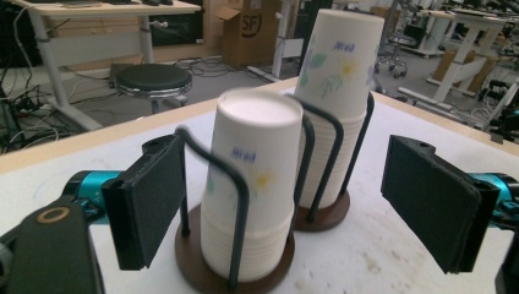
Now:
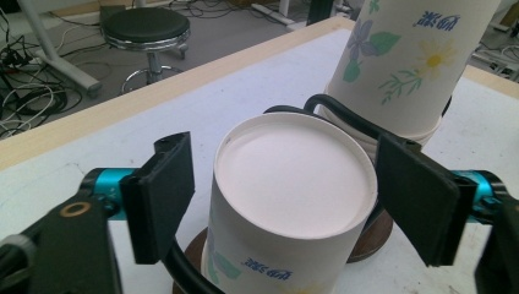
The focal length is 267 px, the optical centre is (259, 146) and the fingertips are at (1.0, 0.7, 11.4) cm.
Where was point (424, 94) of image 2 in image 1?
[345, 91]
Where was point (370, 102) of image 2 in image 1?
[316, 97]
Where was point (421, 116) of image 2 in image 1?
[347, 107]
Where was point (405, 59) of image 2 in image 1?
[331, 69]
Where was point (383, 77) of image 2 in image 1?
[321, 81]
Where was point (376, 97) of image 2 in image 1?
[318, 94]
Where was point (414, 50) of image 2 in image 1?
[335, 64]
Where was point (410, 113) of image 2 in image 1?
[339, 104]
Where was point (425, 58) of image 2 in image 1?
[341, 68]
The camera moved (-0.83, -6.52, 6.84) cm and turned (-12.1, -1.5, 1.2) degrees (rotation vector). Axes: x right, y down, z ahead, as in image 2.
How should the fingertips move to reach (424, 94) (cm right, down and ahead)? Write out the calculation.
Match in image 1: (345, 91)
Lens distortion: small
Without the rotation = (345, 91) rotated by (12.1, 1.5, -1.2) degrees = (357, 26)
Disparity in y = 26 - 94 = -68 px
Pixels from centre = 26 - 146 = -120 px
Depth = (focal length · move down - pixels from centre · move ahead) / disparity = (267 · (-6.52) - (-120) · 6.84) / (-68) = (-1740.84 - (-820.8)) / (-68) = -920.04 / (-68) = 13.5 cm
Right of the camera = (x - centre x) · depth / focal length = (424 - 259) · 13.5 / 267 = 8.3 cm
Down from the camera = (y - centre y) · depth / focal length = (94 - 146) · 13.5 / 267 = -2.6 cm
From the fingertips = (right, down, depth) - fingertips = (8.3, -2.6, 13.5) - (1.0, 0.7, 11.4) = (7.3, -3.3, 2.1) cm
Between the fingers? no
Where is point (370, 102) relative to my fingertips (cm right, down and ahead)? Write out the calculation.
Match in image 1: (316, 97)
Lens distortion: small
Without the rotation = (316, 97) rotated by (12.1, 1.5, -1.2) degrees = (326, 34)
Disparity in y = 34 - 102 = -68 px
Pixels from centre = 34 - 146 = -112 px
Depth = (focal length · move down - pixels from centre · move ahead) / disparity = (267 · (-6.52) - (-112) · 6.84) / (-68) = (-1740.84 - (-766.08)) / (-68) = -974.76 / (-68) = 14.3 cm
Right of the camera = (x - centre x) · depth / focal length = (370 - 259) · 14.3 / 267 = 5.9 cm
Down from the camera = (y - centre y) · depth / focal length = (102 - 146) · 14.3 / 267 = -2.4 cm
From the fingertips = (right, down, depth) - fingertips = (5.9, -2.4, 14.3) - (1.0, 0.7, 11.4) = (4.9, -3.1, 2.9) cm
Between the fingers? no
